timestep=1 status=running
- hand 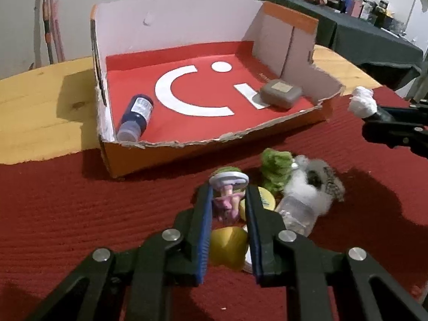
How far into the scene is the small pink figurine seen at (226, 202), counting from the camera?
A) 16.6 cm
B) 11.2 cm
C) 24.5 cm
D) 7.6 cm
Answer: B
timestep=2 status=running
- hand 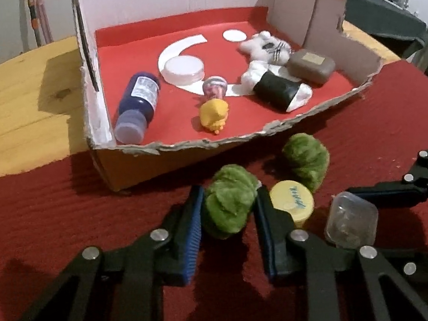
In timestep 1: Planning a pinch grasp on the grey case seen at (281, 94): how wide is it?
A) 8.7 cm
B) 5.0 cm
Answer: B
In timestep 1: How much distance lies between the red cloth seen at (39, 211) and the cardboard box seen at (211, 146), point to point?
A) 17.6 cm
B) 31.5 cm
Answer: A
